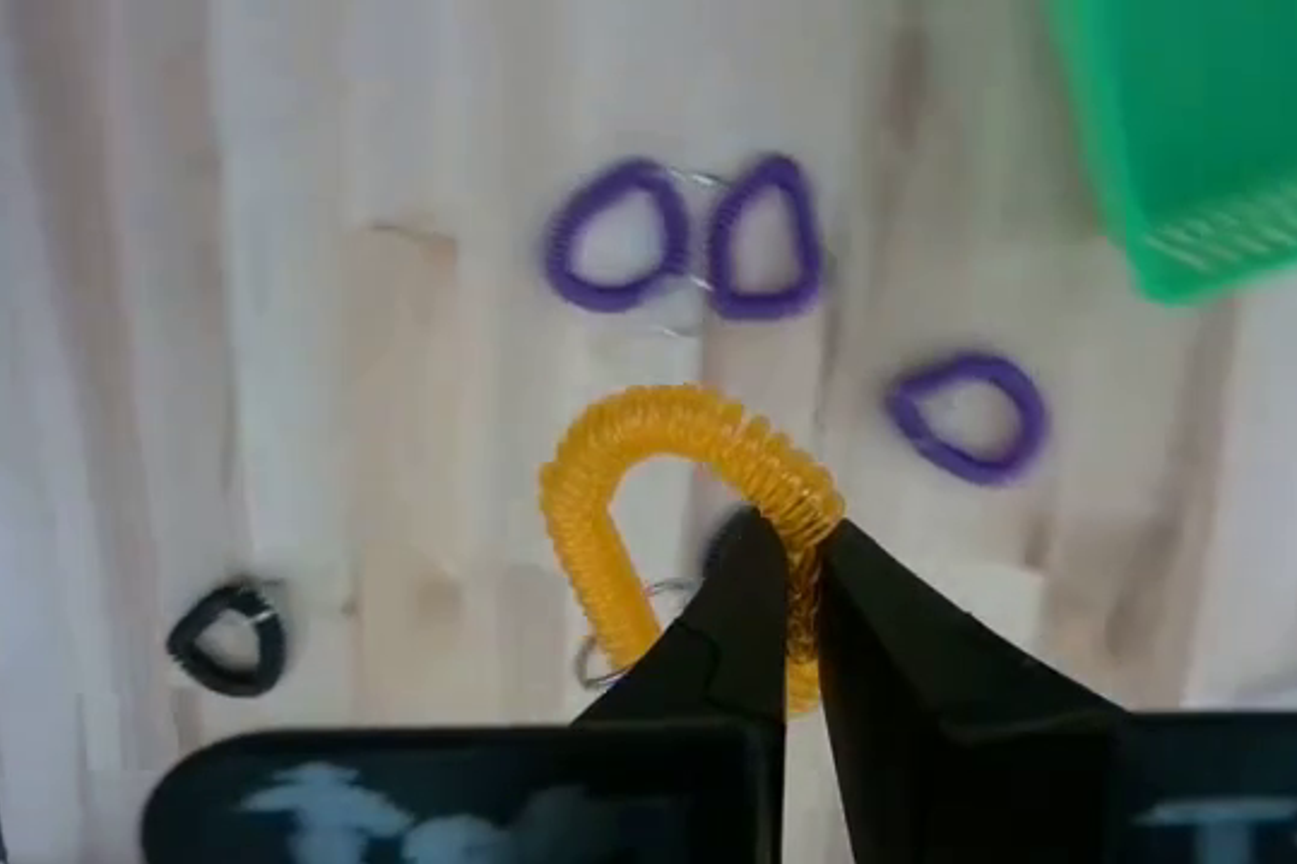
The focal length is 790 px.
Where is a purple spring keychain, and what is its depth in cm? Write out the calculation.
Location: (990, 369)
Endpoints: (926, 367), (1027, 467)
Apparent span = sqrt((1027 - 926)**2 + (467 - 367)**2) = 142 px
Physical span ~ 5.0 cm
Distance from the camera = focal length * physical span / apparent span = 790 * 5.0 / 142 = 27.8 cm
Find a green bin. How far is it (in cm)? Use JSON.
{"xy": [1295, 121], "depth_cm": 23.6}
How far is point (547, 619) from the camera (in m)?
0.309
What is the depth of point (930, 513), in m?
0.282
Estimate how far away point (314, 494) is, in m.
0.307
